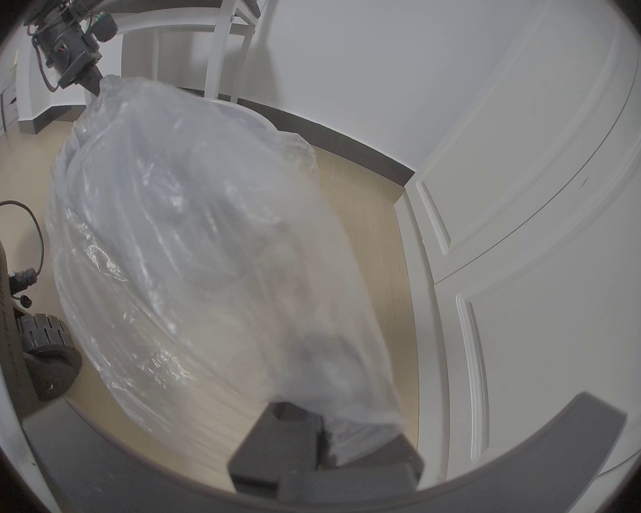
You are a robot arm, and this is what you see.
### Where along the depth axis is the point at [440, 175], counting from the camera in mm? Digits only.
442

### Tell me: the point at [396, 160] or the point at [363, 235], which is nearer the camera?
point at [363, 235]

### What depth does the camera see the point at [434, 350] at in mm? Digits only.
328

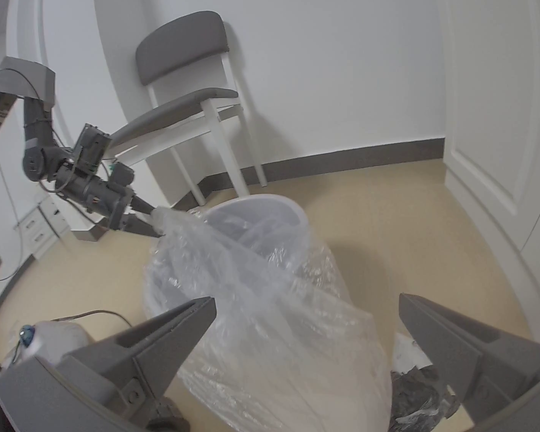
### Where along the depth axis is the point at [378, 189], counting from the camera in mm? Digits only.
622

### Tell me: the point at [358, 46] or the point at [362, 142], which is nearer the camera?
point at [358, 46]

### What depth does the camera see the point at [454, 65] at in mm? Digits only.
263

